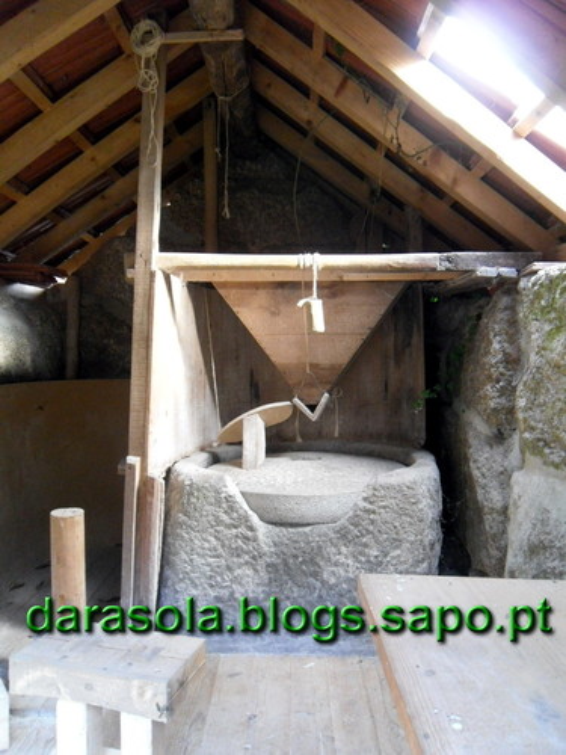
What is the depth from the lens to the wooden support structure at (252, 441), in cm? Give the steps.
Edges: (253, 414), (253, 469)
Actual size across the line of sight ≈ 33.5 cm
Size in the image = 469 - 414 = 55 px
Focal length ≈ 610 px
Depth = focal length * actual size / size in the image = 610 * 33.5 / 55 = 371.5 cm
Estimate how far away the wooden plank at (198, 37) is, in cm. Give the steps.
Edges: (162, 39), (244, 35)
Actual size across the line of sight ≈ 38.4 cm
Size in the image = sqrt((244 - 162)^2 + (39 - 35)^2) = 82 px
Depth = focal length * actual size / size in the image = 610 * 38.4 / 82 = 285.7 cm
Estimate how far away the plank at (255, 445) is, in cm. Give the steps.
Edges: (254, 413), (253, 469)
Actual size across the line of sight ≈ 33.8 cm
Size in the image = sqrt((254 - 253)^2 + (469 - 413)^2) = 56 px
Depth = focal length * actual size / size in the image = 610 * 33.8 / 56 = 368.2 cm
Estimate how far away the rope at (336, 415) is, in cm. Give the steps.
Edges: (337, 388), (334, 436)
Actual size across the line of sight ≈ 29.5 cm
Size in the image = sqrt((337 - 334)^2 + (436 - 388)^2) = 48 px
Depth = focal length * actual size / size in the image = 610 * 29.5 / 48 = 374.9 cm
